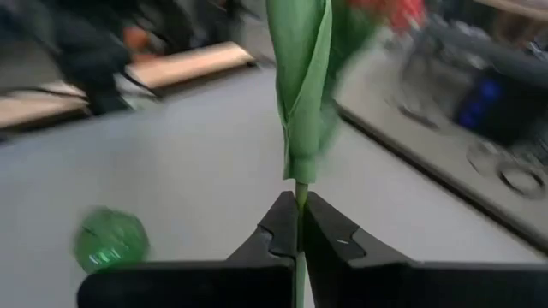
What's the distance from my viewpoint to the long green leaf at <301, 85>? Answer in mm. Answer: 90 millimeters
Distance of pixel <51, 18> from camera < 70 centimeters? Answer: Yes
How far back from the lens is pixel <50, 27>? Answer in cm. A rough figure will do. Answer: 34 centimeters
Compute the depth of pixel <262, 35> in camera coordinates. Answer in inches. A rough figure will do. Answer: 114 inches
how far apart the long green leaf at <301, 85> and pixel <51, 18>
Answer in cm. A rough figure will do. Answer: 41 centimeters
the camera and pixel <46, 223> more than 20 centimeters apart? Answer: Yes
